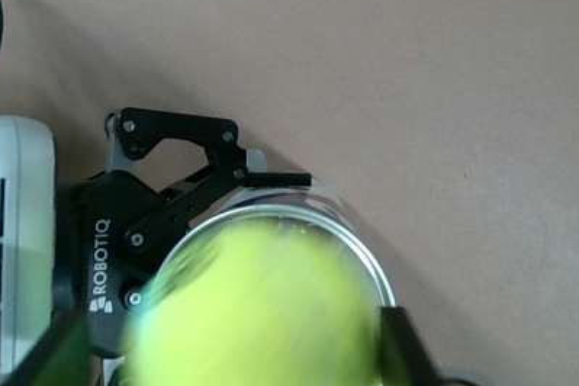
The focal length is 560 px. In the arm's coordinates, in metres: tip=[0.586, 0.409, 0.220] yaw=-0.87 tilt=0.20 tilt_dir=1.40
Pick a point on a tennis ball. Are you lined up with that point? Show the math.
Tennis ball: pixel (253, 366)
Going straight down, the gripper lands at: (233, 325)
Offset right in the image ≈ 0.008 m
Offset up in the image ≈ -0.006 m
Image right, in the arm's axes = (cos(yaw), sin(yaw)) = (cos(-0.87), sin(-0.87)) = (0.645, -0.764)
Image up, in the arm's axes = (-sin(yaw), cos(yaw)) = (0.764, 0.645)
Move = offset right · image right + offset up · image up = 0.008 · (0.645, -0.764) + (-0.006) · (0.764, 0.645) = (0.001, -0.010) m
New position = tip + move = (0.586, 0.409) + (0.001, -0.010) = (0.587, 0.399) m
Distance to move = √(0.001² + (-0.010)²) = 0.010 m
Lined up (within 0.02 m)? 0.010 < 0.02, so yes
